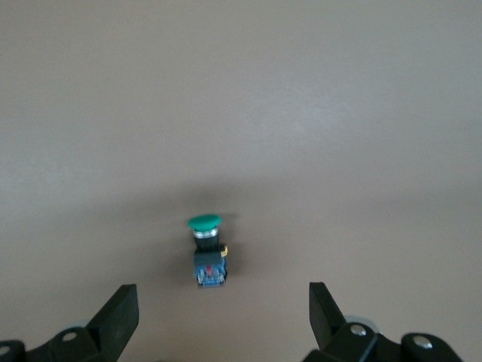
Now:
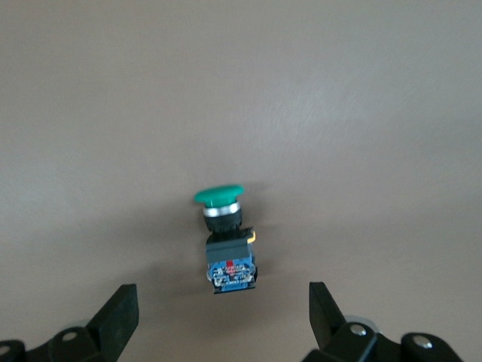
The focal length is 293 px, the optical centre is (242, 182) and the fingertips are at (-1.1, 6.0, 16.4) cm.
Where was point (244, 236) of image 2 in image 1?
[219, 250]
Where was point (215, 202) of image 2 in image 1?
[201, 229]
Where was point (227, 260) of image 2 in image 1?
[207, 265]
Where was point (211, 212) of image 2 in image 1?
[198, 234]
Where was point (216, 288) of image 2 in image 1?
[199, 285]
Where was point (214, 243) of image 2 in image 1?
[199, 254]
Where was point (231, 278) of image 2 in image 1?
[209, 278]
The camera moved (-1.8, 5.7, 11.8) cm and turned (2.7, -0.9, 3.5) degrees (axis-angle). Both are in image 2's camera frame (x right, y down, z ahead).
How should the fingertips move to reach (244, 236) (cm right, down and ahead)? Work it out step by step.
Same point in image 1: (219, 250)
Lens distortion: small
Corrected for the turn = (219, 250) rotated by (-2.7, 0.9, -3.5) degrees = (228, 266)
Shift in y = 266 - 236 = 30 px
Pixels from centre = 266 - 182 = 84 px
Depth = (focal length * move down - pixels from centre * move ahead) / shift = (293 * 5.7 - 84 * 11.8) / 30 = (1670.1 - 991.2) / 30 = 678.9 / 30 = 22.6 cm
Right of the camera = (x - centre x) * depth / focal length = (244 - 242) * 22.6 / 293 = 0.2 cm
Down from the camera = (y - centre y) * depth / focal length = (236 - 182) * 22.6 / 293 = 4.2 cm
From the fingertips = (right, down, depth) - fingertips = (0.2, 4.2, 22.6) - (-1.1, 6.0, 16.4) = (1.3, -1.8, 6.2) cm
Between the fingers? no
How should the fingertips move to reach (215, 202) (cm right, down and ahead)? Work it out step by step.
Same point in image 1: (201, 229)
Lens distortion: small
Corrected for the turn = (201, 229) rotated by (-2.7, 0.9, -3.5) degrees = (209, 245)
Shift in y = 245 - 202 = 43 px
Pixels from centre = 245 - 182 = 63 px
Depth = (focal length * move down - pixels from centre * move ahead) / shift = (293 * 5.7 - 63 * 11.8) / 43 = (1670.1 - 743.4) / 43 = 926.7 / 43 = 21.6 cm
Right of the camera = (x - centre x) * depth / focal length = (215 - 242) * 21.6 / 293 = -2.0 cm
Down from the camera = (y - centre y) * depth / focal length = (202 - 182) * 21.6 / 293 = 1.5 cm
From the fingertips = (right, down, depth) - fingertips = (-2.0, 1.5, 21.6) - (-1.1, 6.0, 16.4) = (-0.9, -4.5, 5.2) cm
Between the fingers? no
